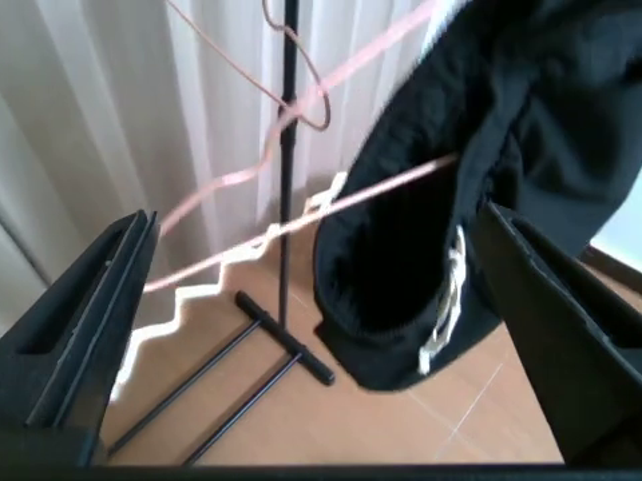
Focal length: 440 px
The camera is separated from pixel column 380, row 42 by 1.35 m.
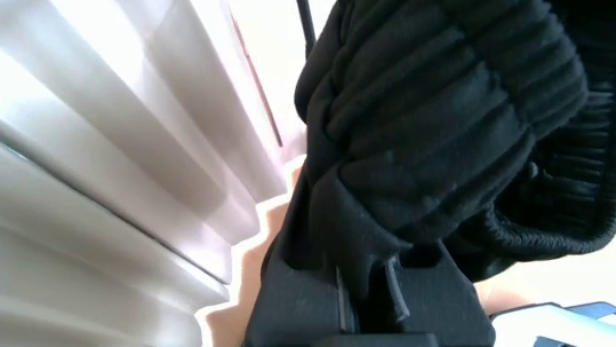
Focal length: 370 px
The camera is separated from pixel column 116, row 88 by 0.74 m.
